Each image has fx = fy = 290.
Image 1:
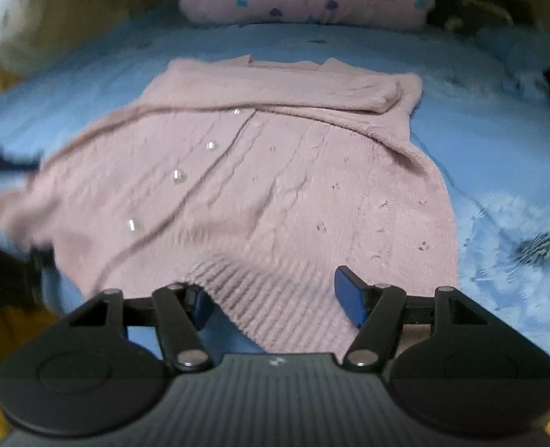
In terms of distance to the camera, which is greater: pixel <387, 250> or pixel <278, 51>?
pixel <278, 51>
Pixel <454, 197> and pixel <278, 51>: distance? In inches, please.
around 20.4 inches
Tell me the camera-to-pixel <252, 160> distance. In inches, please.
around 10.1 inches
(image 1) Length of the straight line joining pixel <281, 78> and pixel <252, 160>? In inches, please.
around 7.2 inches
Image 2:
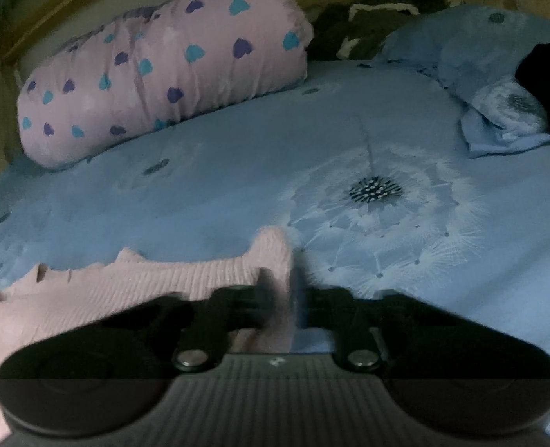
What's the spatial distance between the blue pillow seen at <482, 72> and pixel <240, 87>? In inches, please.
around 19.2 inches
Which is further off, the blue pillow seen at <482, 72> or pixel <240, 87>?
pixel <240, 87>
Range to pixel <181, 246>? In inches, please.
around 10.1 inches
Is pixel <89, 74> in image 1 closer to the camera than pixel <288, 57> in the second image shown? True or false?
false
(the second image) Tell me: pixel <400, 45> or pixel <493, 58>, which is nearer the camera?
pixel <493, 58>
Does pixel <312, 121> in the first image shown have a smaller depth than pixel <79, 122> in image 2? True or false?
true
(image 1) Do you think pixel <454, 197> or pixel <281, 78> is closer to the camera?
pixel <454, 197>
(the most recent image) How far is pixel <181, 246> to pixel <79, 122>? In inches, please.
around 23.5 inches
